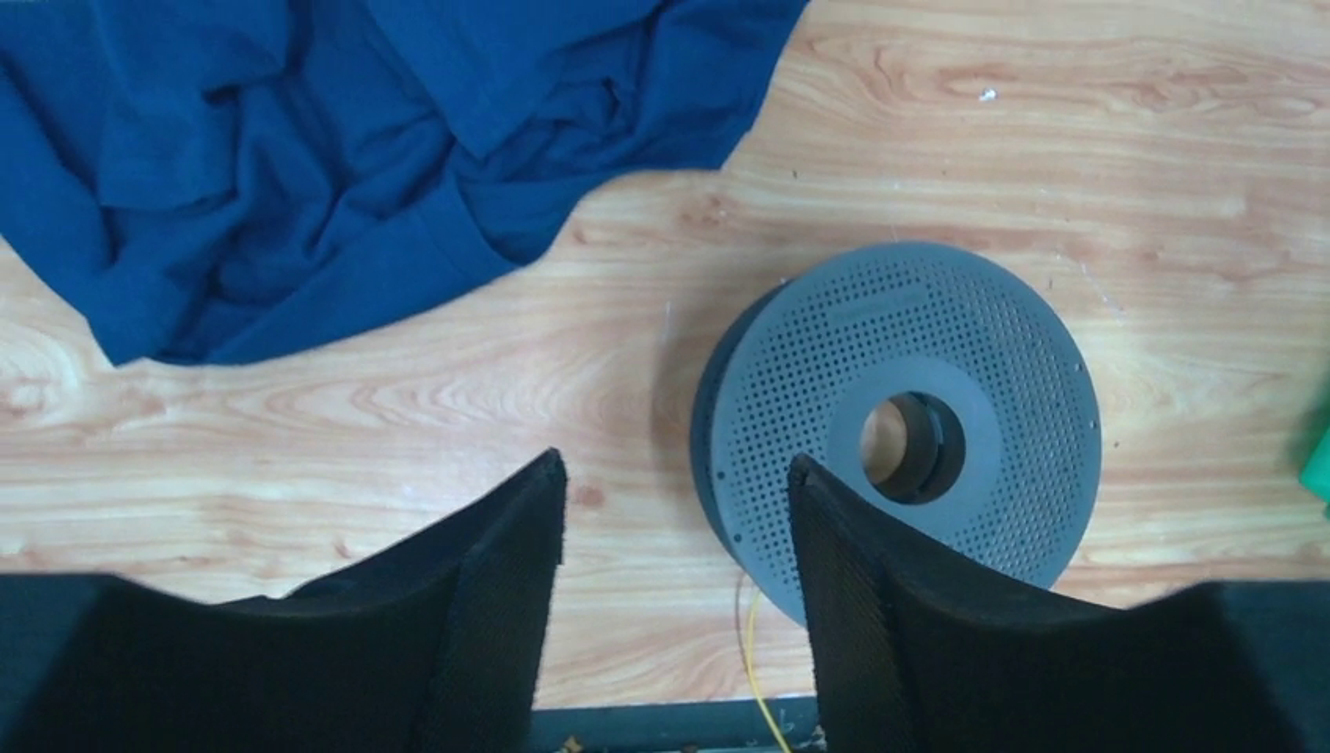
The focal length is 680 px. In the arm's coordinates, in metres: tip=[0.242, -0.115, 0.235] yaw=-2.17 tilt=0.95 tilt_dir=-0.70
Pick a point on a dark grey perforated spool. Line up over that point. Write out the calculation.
Dark grey perforated spool: pixel (907, 320)
Where the gripper would land: (621, 444)
Gap right in the image ≈ 0.132 m
Gap up in the image ≈ 0.062 m
Image right, in the arm's axes = (cos(yaw), sin(yaw)) = (cos(-2.17), sin(-2.17)) = (-0.564, -0.826)
Image up, in the arm's axes = (-sin(yaw), cos(yaw)) = (0.826, -0.564)
Move = gap right × image right + gap up × image up = 0.132 × (-0.564, -0.826) + 0.062 × (0.826, -0.564) = (-0.023, -0.144) m
Target = tip + move = (0.242, -0.115) + (-0.023, -0.144) = (0.219, -0.259) m
Distance to move = √((-0.023)² + (-0.144)²) = 0.146 m
Already lined up (within 0.02 m)? 0.146 ≥ 0.02, so no
